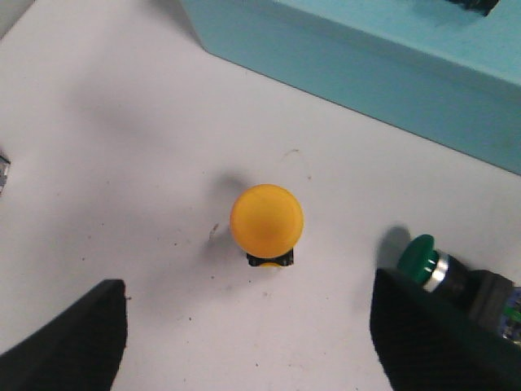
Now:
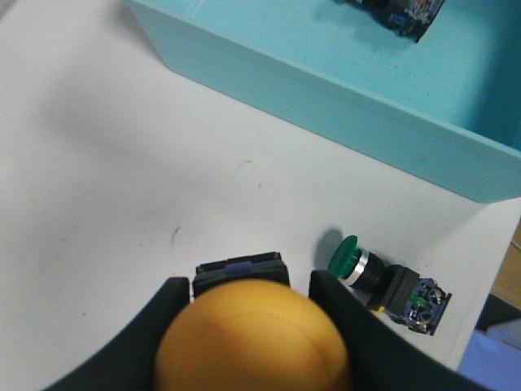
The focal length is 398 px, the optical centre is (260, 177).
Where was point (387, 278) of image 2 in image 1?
[473, 287]
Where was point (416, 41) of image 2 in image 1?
[485, 15]
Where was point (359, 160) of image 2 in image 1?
[425, 148]
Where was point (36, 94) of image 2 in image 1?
[62, 81]
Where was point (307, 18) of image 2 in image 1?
out of view
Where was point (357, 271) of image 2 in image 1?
[436, 279]
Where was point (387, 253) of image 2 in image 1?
[467, 257]
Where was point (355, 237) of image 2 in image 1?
[430, 237]
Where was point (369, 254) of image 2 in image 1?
[449, 258]
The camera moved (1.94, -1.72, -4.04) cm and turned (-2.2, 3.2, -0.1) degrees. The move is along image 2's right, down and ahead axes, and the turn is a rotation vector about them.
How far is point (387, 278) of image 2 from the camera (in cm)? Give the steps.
Match in image 1: (473, 287)
Lens distortion: small
With the camera's turn undone = (473, 287) rotated by (2.2, -3.2, 0.1) degrees = (443, 268)
Disparity in x = 443 - 387 = 56 px
Pixels from centre = 443 - 260 = 183 px
Depth = (focal length * move right - pixels from centre * move ahead) / disparity = (398 * 1.94 - 183 * (-4.04)) / 56 = (772.12 - (-739.32)) / 56 = 1511.44 / 56 = 27.0 cm
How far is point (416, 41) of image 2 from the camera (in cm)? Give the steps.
Match in image 1: (485, 15)
Lens distortion: small
With the camera's turn undone = (485, 15) rotated by (2.2, -3.2, 0.1) degrees = (460, 2)
Disparity in x = 460 - 416 = 44 px
Pixels from centre = 460 - 260 = 200 px
Depth = (focal length * move right - pixels from centre * move ahead) / disparity = (398 * 1.94 - 200 * (-4.04)) / 44 = (772.12 - (-808)) / 44 = 1580.12 / 44 = 35.9 cm
